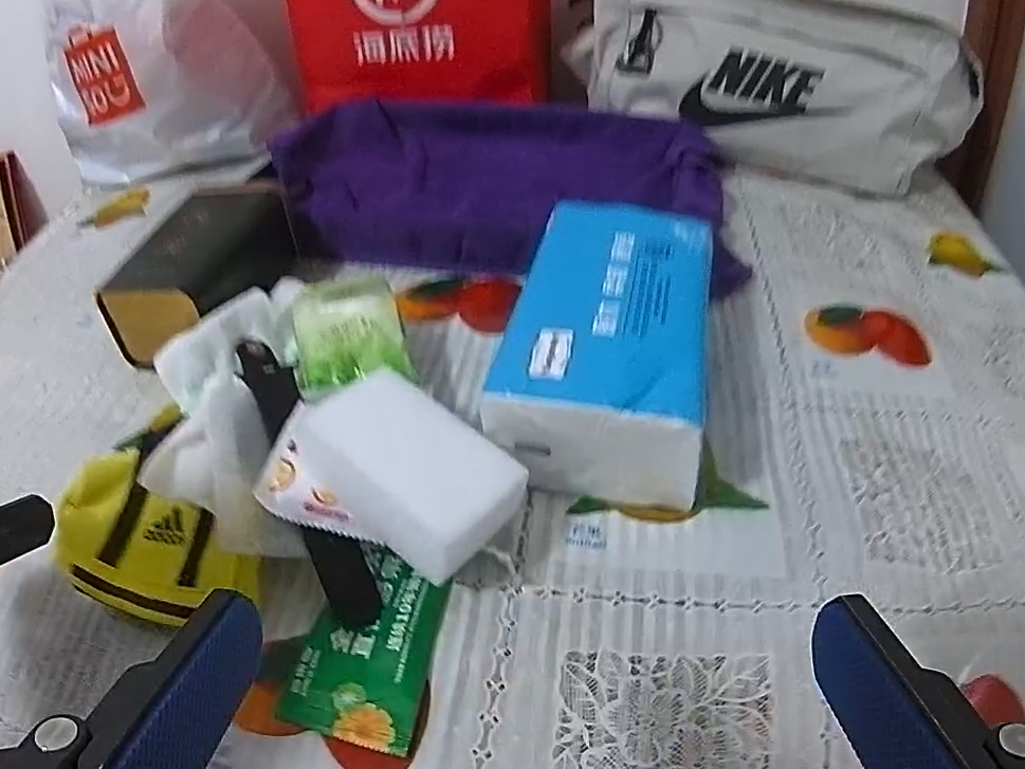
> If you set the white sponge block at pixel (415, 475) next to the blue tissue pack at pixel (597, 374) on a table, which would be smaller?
the white sponge block
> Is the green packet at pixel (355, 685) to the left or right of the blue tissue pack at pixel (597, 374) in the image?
left
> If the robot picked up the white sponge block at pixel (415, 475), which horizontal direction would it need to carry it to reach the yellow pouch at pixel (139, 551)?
left
